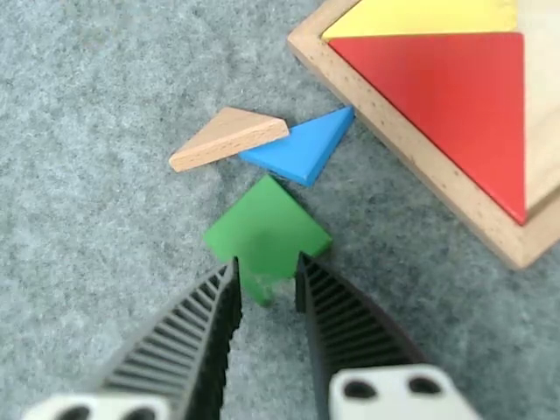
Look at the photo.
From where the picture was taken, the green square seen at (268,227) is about 13.7 cm away.
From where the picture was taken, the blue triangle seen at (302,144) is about 13.7 cm away.
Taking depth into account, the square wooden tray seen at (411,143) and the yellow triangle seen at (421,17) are 4.5 cm apart.
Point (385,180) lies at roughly 13.5 cm from the camera.
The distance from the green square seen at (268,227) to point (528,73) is 9.9 cm.
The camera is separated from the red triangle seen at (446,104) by 13.1 cm.
